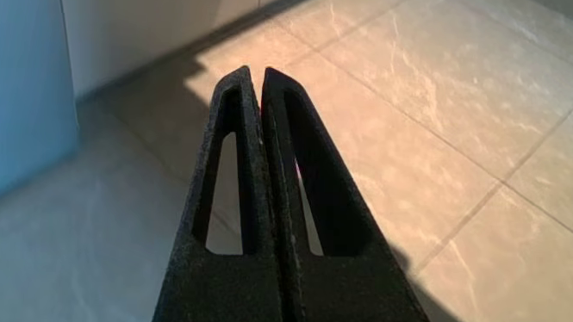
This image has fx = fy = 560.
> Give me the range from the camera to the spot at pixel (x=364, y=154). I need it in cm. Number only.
138.7
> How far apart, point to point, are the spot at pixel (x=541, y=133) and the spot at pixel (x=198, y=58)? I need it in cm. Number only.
90.6
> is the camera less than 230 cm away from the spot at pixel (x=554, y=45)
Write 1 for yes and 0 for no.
1
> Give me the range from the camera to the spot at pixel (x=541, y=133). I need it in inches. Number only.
60.5
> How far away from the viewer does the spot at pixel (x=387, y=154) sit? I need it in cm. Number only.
140.0
